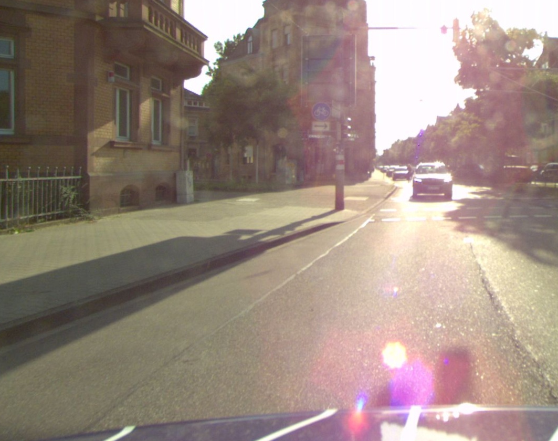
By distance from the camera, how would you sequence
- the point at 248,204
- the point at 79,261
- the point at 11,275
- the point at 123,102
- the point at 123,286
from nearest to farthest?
the point at 123,286 → the point at 11,275 → the point at 79,261 → the point at 123,102 → the point at 248,204

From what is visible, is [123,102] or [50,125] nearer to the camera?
[50,125]

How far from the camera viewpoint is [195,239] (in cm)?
1031

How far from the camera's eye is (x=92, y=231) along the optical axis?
38.5ft

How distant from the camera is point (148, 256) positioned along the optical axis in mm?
8755

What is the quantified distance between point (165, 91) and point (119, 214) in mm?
4716

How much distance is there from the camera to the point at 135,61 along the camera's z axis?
14.2 metres

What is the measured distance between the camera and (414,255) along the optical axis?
8.22m

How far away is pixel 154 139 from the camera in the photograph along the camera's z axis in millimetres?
15477

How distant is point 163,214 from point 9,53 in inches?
198

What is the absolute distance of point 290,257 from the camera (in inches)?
351

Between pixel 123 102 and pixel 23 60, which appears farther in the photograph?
pixel 123 102

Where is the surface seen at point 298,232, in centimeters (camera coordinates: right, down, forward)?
(57, 25, 1123)

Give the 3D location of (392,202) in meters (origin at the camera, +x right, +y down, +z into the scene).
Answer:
(4.69, -0.70, 19.09)

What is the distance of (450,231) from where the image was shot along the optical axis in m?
10.7

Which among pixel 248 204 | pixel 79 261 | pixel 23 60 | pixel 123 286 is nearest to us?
pixel 123 286

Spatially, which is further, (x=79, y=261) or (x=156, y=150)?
(x=156, y=150)

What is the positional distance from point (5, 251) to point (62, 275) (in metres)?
2.44

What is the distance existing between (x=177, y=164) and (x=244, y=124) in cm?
1246

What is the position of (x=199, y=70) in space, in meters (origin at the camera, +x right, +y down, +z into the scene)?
(-2.38, -4.93, 16.52)

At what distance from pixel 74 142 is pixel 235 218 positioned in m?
3.99

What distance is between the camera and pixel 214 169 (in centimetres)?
5620

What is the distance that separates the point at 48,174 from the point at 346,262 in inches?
297
